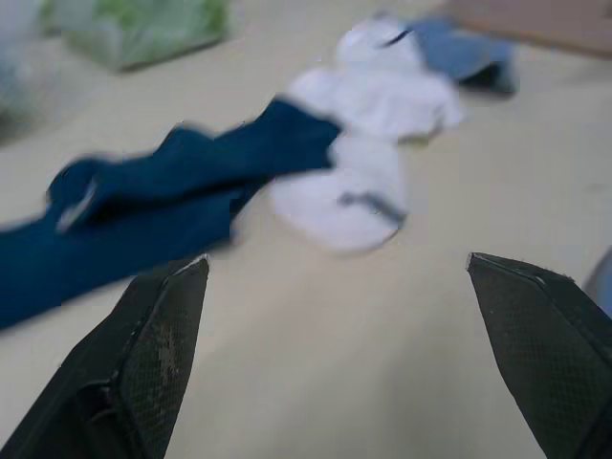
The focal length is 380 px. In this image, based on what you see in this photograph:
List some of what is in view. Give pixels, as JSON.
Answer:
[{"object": "navy socks", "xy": [144, 201]}]

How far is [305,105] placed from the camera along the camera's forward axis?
0.978 ft

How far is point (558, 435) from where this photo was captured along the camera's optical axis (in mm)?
65

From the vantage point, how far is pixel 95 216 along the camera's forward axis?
0.200 metres

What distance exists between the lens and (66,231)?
0.197 m

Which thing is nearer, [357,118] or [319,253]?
[319,253]

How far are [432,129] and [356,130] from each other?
2.22 inches

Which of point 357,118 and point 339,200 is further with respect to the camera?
point 357,118

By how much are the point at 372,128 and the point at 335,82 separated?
82mm

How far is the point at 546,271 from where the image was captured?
0.077m

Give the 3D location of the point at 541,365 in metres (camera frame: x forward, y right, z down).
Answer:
(0.070, 0.044, 0.026)

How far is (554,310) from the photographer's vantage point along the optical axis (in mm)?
67

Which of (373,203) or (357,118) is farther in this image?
(357,118)

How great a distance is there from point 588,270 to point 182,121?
0.918ft

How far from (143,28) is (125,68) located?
45 millimetres

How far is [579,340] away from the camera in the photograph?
6.0 cm

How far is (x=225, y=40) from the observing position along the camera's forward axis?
17.72 inches

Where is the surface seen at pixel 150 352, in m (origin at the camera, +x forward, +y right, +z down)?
(0.064, -0.026, 0.021)
